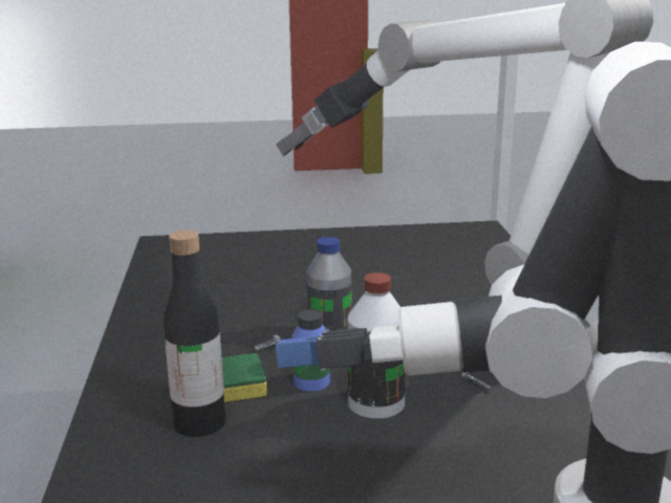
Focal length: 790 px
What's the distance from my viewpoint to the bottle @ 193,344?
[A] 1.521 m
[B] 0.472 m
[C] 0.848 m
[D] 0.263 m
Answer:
C
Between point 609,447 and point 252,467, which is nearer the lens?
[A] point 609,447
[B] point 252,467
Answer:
A
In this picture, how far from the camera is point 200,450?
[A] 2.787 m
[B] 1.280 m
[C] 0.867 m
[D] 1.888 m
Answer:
C
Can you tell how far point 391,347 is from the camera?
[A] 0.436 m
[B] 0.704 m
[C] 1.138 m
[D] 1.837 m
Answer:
B
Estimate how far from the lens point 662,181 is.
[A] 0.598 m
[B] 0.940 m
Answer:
A
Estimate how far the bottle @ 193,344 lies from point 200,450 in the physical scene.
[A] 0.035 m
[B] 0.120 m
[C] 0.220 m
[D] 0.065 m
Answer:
B
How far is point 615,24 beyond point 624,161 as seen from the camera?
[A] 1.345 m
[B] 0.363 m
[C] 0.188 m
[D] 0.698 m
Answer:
C
